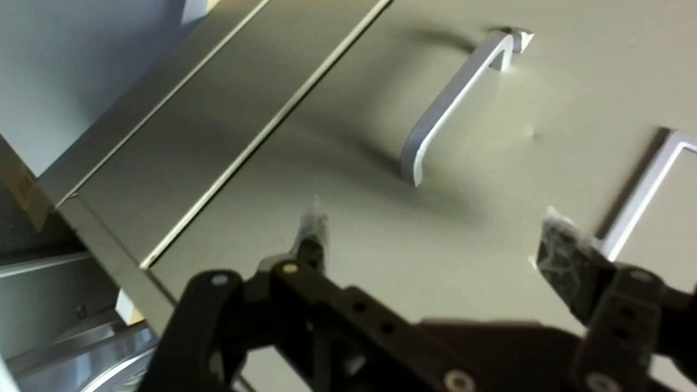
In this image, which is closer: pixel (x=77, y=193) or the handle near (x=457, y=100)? the handle near (x=457, y=100)
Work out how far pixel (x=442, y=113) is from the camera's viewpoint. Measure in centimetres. 19.1 cm
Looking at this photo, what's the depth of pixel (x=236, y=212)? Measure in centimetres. 21.8 cm
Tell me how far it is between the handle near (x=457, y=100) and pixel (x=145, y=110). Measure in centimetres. 20.5 cm
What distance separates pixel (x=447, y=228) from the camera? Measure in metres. 0.191 m
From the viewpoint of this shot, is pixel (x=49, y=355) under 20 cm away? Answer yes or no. no
